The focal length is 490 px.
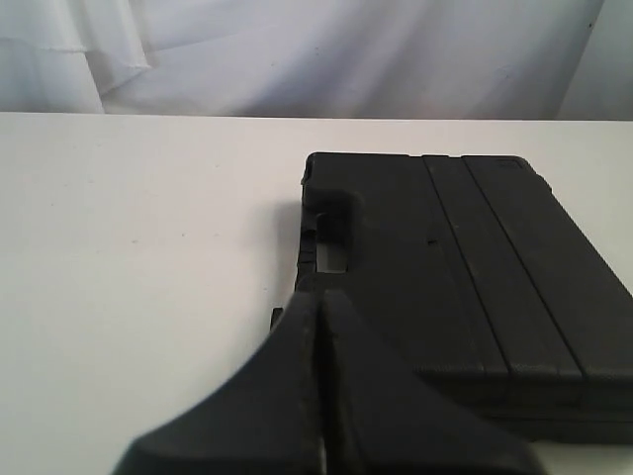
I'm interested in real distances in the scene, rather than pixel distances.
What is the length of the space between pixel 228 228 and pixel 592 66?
0.708m

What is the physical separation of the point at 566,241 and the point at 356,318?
1.009 ft

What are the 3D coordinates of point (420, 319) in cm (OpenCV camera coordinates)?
(6.1, 6.0, 28.1)

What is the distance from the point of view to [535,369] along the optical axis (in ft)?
0.838

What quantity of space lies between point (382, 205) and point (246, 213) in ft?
0.517

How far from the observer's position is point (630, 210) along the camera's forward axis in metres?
0.498

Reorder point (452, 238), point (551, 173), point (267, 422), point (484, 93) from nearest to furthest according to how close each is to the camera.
point (267, 422) → point (452, 238) → point (551, 173) → point (484, 93)

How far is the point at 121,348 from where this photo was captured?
344 mm

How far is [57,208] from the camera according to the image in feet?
1.612

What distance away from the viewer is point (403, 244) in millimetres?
341

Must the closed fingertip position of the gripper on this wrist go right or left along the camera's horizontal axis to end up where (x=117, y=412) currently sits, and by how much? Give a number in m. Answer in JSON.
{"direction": "left", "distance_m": 0.123}

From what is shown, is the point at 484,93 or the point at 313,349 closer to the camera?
the point at 313,349

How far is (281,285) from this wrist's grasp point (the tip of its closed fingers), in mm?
281

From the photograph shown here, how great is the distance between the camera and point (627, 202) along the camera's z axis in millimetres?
510

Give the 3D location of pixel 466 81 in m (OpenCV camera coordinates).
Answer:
(0.268, -0.236, 0.865)

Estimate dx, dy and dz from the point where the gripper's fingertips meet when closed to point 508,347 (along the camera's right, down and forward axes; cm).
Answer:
(10.4, 4.0, 14.7)

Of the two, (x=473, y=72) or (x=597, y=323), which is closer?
(x=597, y=323)

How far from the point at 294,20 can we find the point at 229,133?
26.8 centimetres

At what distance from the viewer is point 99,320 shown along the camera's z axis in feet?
1.200

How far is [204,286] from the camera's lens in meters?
0.396

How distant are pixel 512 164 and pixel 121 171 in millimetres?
416

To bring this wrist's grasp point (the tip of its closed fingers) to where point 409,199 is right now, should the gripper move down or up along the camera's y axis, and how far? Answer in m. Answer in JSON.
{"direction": "up", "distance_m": 0.045}

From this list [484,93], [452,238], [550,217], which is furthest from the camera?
[484,93]

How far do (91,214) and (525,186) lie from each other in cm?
40.7

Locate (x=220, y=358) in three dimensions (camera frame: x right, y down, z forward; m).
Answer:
(-0.065, 0.099, 0.336)

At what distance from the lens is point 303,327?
0.095m
